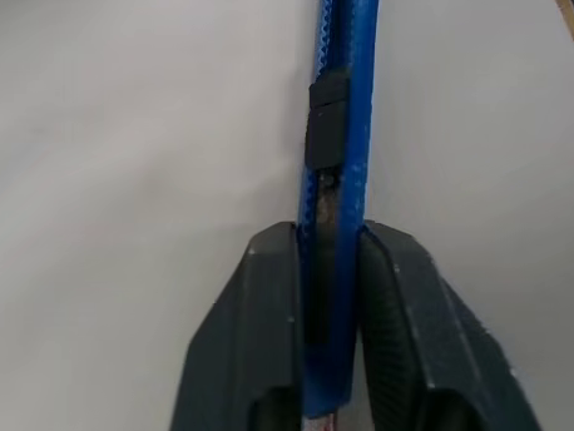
Is the gap between the camera and the spot at (x=372, y=387) smaller than 3.5 centimeters? Nope
From the camera, how far is the spot at (x=434, y=142)? (in cm) No need to be exact. It's roughly 10 centimeters from the lens.
Looking at this photo, what's the depth of the spot at (x=337, y=286)? (in cm) No need to be exact. The spot at (x=337, y=286) sits about 9 centimeters away.
Would the blue cutter @ (x=337, y=90) be more than 20 centimeters from the camera in this shot? Nope
Now find how far the spot at (x=52, y=138) is from the blue cutter @ (x=337, y=90). (in cm) No need to be exact. They're about 7 centimeters apart.
How far does the spot at (x=194, y=201) lie from the point of view of this shot? (in cm) No need to be exact. I'd estimate 10 centimeters.
So how far is the spot at (x=352, y=38) from the spot at (x=372, y=387)? (in cm) No need to be exact. Around 7 centimeters.
Please compare the spot at (x=362, y=395) and the spot at (x=52, y=138) and say which is nearer to the camera. The spot at (x=362, y=395) is closest.
